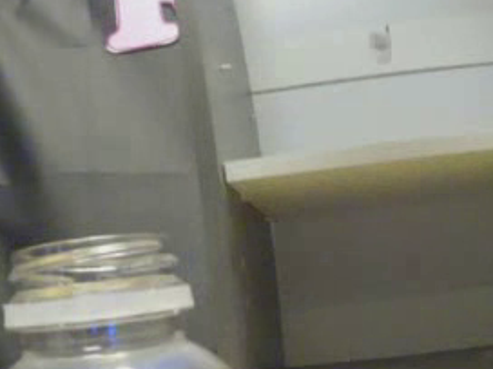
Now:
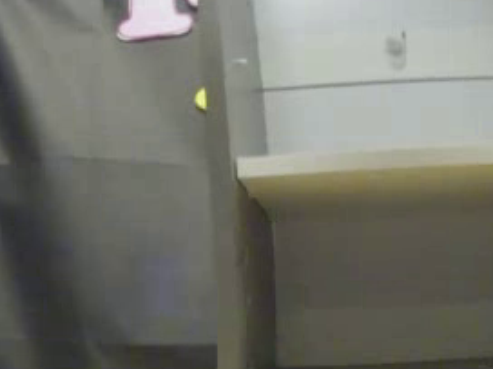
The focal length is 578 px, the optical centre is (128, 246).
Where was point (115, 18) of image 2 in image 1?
[103, 32]
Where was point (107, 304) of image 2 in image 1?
hidden
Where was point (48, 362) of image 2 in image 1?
out of view
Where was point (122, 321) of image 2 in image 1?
hidden
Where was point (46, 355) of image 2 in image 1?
out of view
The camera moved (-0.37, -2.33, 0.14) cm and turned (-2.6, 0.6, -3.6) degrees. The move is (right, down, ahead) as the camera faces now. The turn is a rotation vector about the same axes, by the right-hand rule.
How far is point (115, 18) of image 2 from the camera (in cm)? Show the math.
In image 1: (103, 32)
Lens distortion: too large to triangulate
Estimated depth ~ 125.1 cm
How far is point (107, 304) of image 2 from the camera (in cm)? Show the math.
In image 1: hidden, so can't triangulate
Estimated depth ~ 111.4 cm
